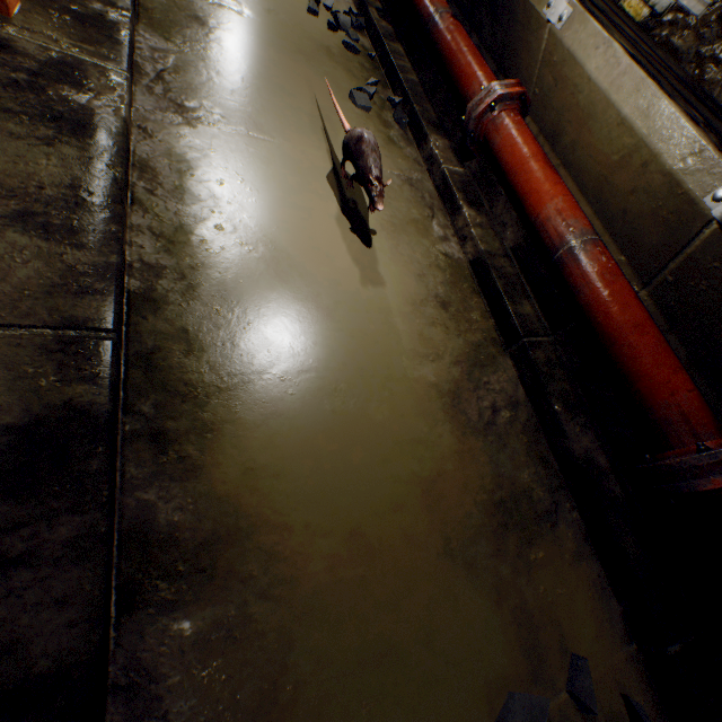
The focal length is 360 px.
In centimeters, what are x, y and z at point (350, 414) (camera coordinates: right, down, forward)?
(-4, 20, 132)

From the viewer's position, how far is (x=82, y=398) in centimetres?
89

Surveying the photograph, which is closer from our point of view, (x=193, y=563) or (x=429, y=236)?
(x=193, y=563)

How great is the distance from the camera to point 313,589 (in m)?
1.01

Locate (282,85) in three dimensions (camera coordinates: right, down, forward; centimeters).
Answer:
(-47, -165, 216)

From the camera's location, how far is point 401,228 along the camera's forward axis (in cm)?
198

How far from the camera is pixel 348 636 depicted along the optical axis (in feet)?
3.26

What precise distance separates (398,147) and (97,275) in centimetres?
204

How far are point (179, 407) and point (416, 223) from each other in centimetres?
159

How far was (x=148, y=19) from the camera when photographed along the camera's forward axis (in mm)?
1928

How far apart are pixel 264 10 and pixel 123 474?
3151 mm

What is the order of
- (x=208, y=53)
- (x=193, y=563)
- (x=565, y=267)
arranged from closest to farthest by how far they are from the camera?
(x=193, y=563) → (x=565, y=267) → (x=208, y=53)

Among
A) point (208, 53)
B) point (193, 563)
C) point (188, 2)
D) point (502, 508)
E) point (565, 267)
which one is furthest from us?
point (188, 2)

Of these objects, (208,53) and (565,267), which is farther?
(208,53)

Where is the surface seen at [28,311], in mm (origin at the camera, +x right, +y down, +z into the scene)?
(-850, -126, 923)

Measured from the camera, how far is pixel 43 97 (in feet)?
4.09

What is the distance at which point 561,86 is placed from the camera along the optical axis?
1720 millimetres

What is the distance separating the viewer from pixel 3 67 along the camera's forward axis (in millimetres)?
1230

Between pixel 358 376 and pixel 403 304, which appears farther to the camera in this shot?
pixel 403 304

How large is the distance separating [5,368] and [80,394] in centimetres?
16

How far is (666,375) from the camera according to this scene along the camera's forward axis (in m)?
1.34

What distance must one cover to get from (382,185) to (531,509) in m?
1.51

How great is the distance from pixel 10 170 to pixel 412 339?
4.79 ft
